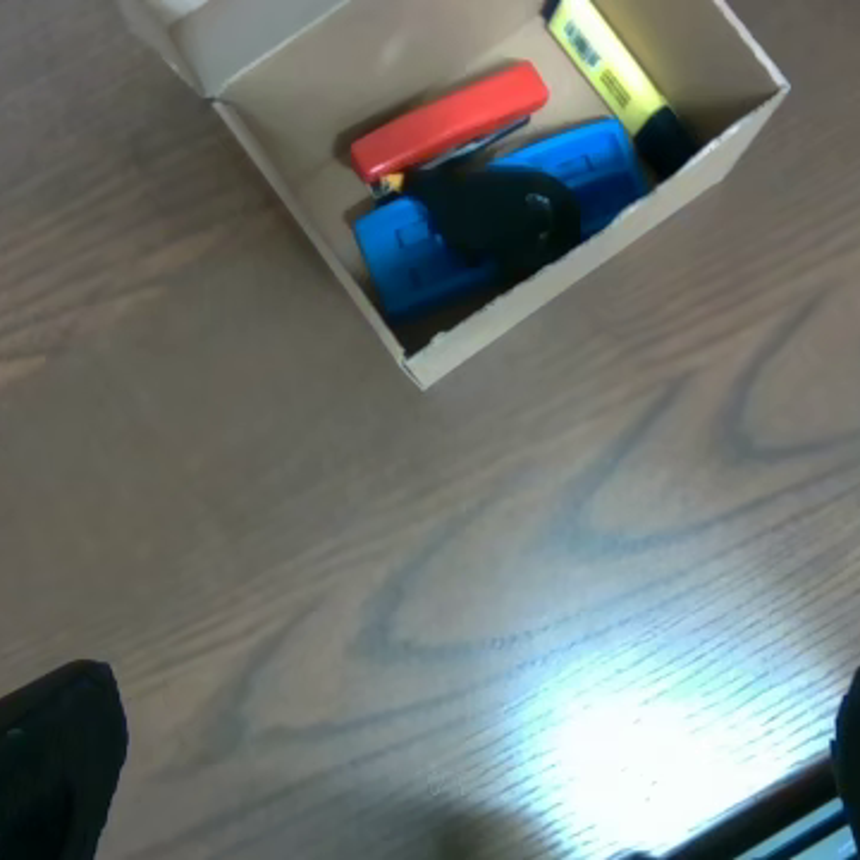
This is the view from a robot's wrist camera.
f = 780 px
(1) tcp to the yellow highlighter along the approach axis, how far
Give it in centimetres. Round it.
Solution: 36cm in the pointing direction.
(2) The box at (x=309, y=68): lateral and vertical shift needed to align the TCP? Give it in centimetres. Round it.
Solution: Correction is 7cm left and 7cm up.
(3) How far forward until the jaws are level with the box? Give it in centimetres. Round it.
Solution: Approx. 30cm.
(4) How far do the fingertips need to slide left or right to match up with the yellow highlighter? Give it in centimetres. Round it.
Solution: 7cm right, more or less.
